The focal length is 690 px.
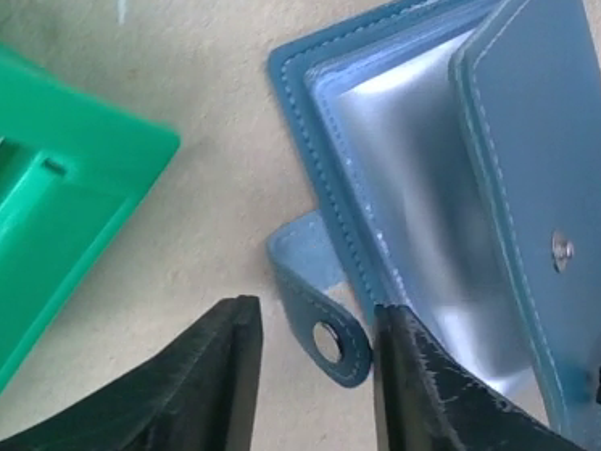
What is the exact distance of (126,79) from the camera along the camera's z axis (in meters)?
0.16

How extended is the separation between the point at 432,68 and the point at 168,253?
0.263 feet

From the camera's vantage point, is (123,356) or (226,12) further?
(123,356)

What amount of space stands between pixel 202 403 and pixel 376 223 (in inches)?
2.54

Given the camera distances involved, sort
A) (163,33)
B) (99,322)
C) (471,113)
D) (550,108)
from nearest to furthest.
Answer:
(471,113) < (550,108) < (163,33) < (99,322)

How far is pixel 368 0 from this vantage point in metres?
0.17

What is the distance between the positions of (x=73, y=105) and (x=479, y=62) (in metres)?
0.07

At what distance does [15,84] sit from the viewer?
0.337ft

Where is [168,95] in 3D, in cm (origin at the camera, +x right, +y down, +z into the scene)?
(-3.1, -3.1, 16.6)

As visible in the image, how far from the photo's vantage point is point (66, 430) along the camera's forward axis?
82 millimetres

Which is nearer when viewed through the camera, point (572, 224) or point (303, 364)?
point (572, 224)

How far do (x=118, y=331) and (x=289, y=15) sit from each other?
91mm

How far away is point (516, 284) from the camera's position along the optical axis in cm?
13.0

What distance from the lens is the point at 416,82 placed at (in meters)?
0.15

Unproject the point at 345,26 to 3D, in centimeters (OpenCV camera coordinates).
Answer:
(1.1, -4.8, 16.3)

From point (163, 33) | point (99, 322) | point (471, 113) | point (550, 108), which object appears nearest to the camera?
point (471, 113)

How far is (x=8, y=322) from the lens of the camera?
139mm

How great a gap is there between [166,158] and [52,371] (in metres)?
0.08

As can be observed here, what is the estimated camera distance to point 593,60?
0.16m

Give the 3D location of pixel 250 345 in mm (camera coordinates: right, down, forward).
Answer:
(-10, 25, 145)

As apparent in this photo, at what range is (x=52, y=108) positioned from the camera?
0.11 metres

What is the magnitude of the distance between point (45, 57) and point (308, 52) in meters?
0.06

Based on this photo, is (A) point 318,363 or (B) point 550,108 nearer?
(B) point 550,108
